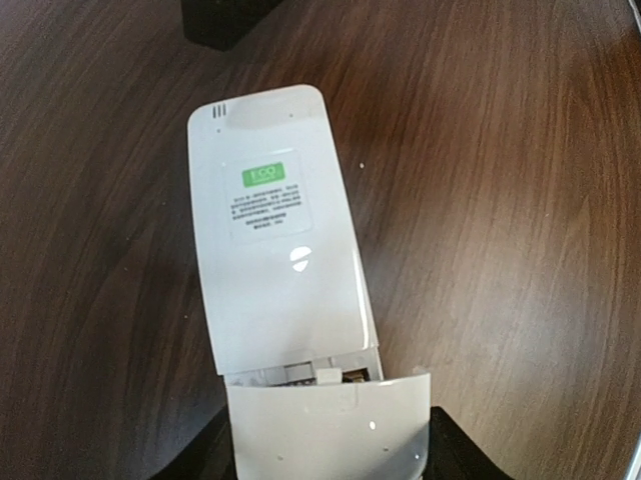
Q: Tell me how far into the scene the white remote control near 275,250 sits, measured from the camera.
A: I'd estimate 0.109 meters.
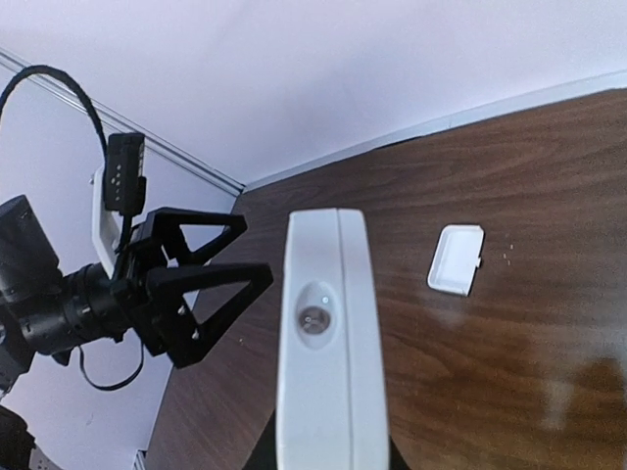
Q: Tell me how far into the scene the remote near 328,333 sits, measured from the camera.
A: I'd estimate 0.048 meters.
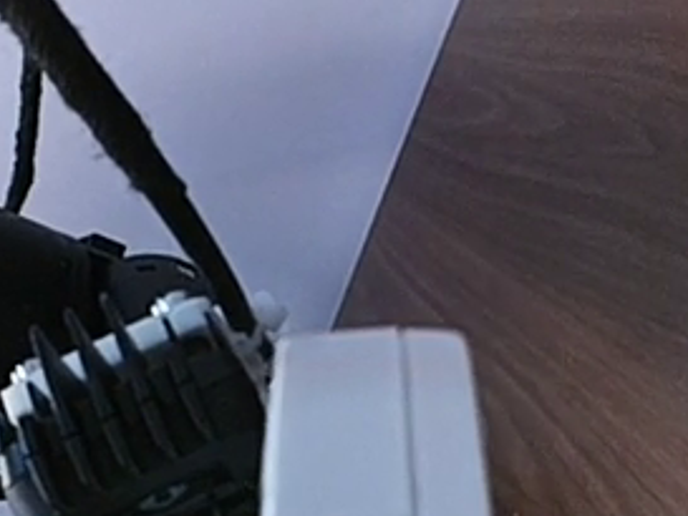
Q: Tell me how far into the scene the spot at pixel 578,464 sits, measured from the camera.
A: I'd estimate 0.395 meters.
